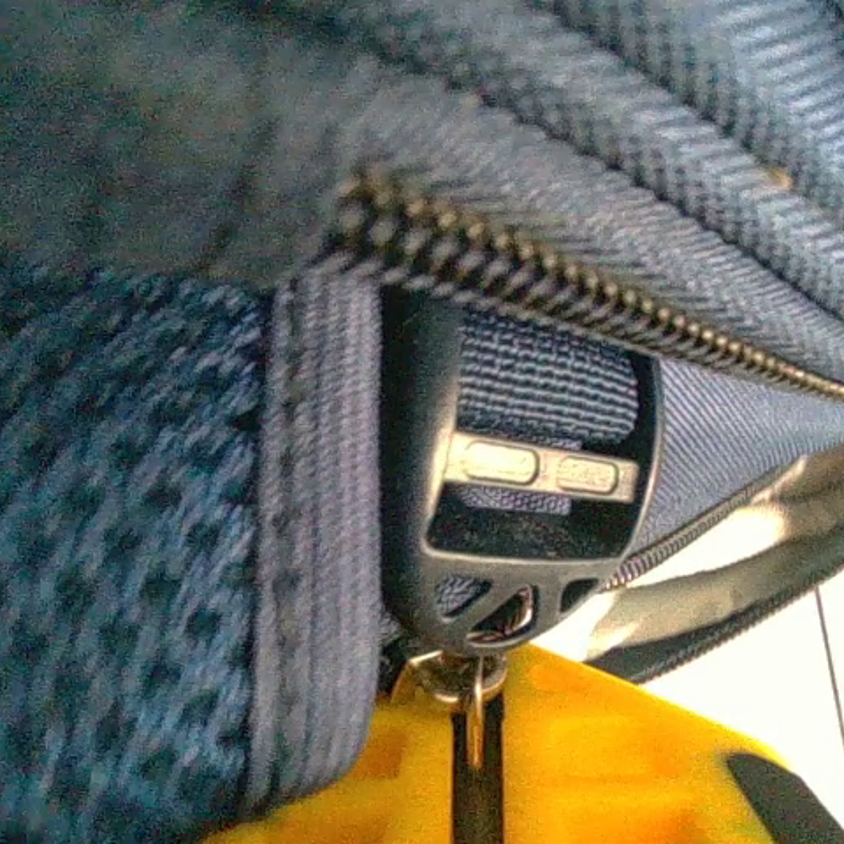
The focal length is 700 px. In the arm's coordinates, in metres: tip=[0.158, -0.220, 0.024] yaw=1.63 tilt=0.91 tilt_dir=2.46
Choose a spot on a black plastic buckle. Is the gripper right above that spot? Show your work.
Black plastic buckle: pixel (514, 510)
Where the gripper would land: (412, 664)
Error right in the image ≈ -0.013 m (measured parallel to the ground, though from here the point appears right of the landing spot)
Error up in the image ≈ 0.022 m
Image right, in the arm's axes = (cos(yaw), sin(yaw)) = (cos(1.63), sin(1.63)) = (-0.059, 0.998)
Image up, in the arm's axes = (-sin(yaw), cos(yaw)) = (-0.998, -0.059)
Move = error right × image right + error up × image up = -0.013 × (-0.059, 0.998) + 0.022 × (-0.998, -0.059) = (-0.021, -0.014) m
New position = tip + move = (0.158, -0.220) + (-0.021, -0.014) = (0.137, -0.234) m
Distance to move = √((-0.021)² + (-0.014)²) = 0.025 m
Lined up (within 0.02 m)? 0.025 ≥ 0.02, so no
